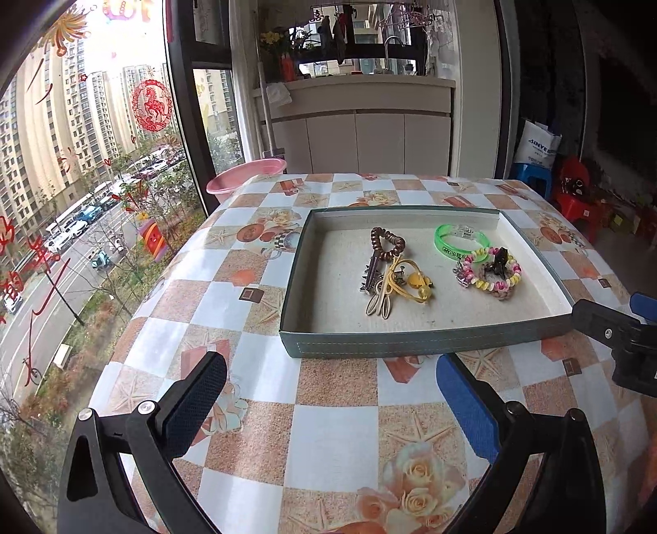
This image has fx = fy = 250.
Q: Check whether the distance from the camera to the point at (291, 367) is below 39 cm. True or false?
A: true
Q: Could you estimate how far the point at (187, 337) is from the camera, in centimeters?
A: 22.1
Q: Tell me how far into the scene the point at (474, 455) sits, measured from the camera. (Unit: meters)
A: 0.126
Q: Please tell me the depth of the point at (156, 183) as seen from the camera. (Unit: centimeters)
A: 80.1
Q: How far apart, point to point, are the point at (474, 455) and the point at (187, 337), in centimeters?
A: 27.2
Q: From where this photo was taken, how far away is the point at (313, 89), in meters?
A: 1.127
